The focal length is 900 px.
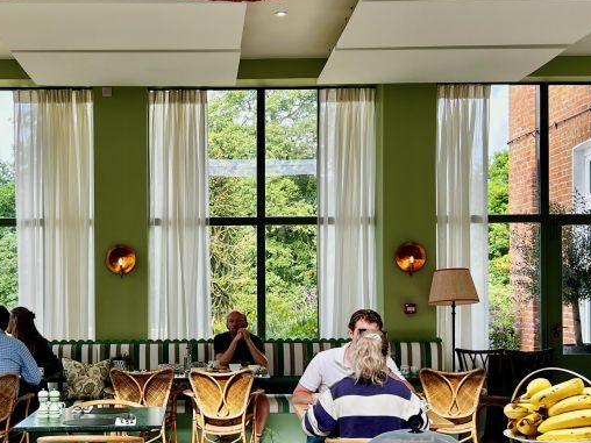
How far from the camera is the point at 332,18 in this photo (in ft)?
28.7

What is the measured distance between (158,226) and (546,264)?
4.41 meters

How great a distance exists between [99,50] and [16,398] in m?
3.12

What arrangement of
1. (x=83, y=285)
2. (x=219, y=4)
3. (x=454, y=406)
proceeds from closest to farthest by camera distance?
(x=219, y=4), (x=454, y=406), (x=83, y=285)

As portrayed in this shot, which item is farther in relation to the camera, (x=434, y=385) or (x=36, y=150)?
(x=36, y=150)

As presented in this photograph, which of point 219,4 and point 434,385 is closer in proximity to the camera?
point 219,4

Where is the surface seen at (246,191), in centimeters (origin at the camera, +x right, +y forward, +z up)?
(-58, 1041, 34)

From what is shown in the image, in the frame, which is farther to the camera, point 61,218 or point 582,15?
point 61,218

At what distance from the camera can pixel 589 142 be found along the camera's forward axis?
10686 mm

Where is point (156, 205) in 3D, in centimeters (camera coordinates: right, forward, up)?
(-156, 1008, 18)

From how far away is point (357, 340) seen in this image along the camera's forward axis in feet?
16.8

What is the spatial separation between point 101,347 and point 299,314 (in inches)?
89.8

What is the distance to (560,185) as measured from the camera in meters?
10.7

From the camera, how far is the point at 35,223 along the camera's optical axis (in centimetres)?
991

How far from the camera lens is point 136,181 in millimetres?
10014

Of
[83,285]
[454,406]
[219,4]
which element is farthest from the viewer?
[83,285]

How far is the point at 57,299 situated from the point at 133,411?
398 centimetres

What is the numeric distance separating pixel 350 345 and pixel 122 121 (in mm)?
5683

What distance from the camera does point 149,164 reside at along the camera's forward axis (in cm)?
1013

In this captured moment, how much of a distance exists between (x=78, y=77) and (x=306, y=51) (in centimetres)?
247

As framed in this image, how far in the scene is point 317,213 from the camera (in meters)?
10.4

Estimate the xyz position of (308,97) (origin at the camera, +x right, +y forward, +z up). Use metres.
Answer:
(0.14, 10.54, 1.41)

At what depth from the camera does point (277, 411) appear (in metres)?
9.06
